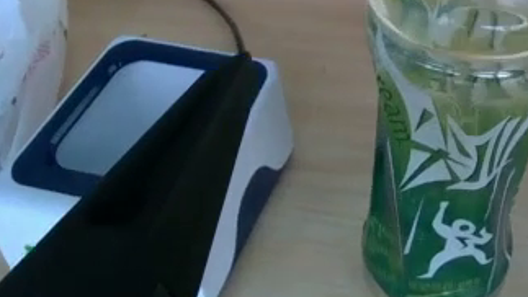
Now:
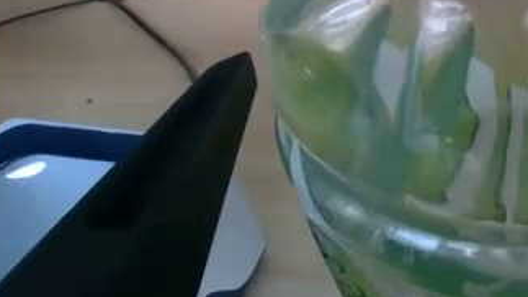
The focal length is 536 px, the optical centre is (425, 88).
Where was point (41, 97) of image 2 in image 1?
[104, 29]
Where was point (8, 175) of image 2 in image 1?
[125, 74]
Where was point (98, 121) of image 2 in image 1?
hidden
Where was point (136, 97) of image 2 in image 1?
[183, 35]
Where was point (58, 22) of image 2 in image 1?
out of view
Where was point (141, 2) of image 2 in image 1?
out of view
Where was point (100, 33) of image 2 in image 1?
out of view
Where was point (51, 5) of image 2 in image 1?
out of view
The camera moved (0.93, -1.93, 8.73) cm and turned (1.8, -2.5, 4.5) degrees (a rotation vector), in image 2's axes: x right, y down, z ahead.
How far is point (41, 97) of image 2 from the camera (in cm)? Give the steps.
In image 1: (104, 29)
Lens distortion: small
With the camera's turn undone = (104, 29) rotated by (-1.8, 2.5, -4.5) degrees = (133, 71)
Shift in x = 133 - 41 = 92 px
Pixels from centre = 133 - 425 = -292 px
Depth = (focal length * move right - pixels from centre * move ahead) / shift = (536 * 0.93 - (-292) * 8.73) / 92 = (498.48 - (-2549.16)) / 92 = 3047.64 / 92 = 33.1 cm
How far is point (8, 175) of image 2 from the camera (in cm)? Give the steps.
In image 1: (125, 74)
Lens distortion: small
With the camera's turn undone = (125, 74) rotated by (-1.8, 2.5, -4.5) degrees = (155, 113)
Shift in x = 155 - 8 = 147 px
Pixels from centre = 155 - 425 = -270 px
Depth = (focal length * move right - pixels from centre * move ahead) / shift = (536 * 0.93 - (-270) * 8.73) / 147 = (498.48 - (-2357.1)) / 147 = 2855.58 / 147 = 19.4 cm
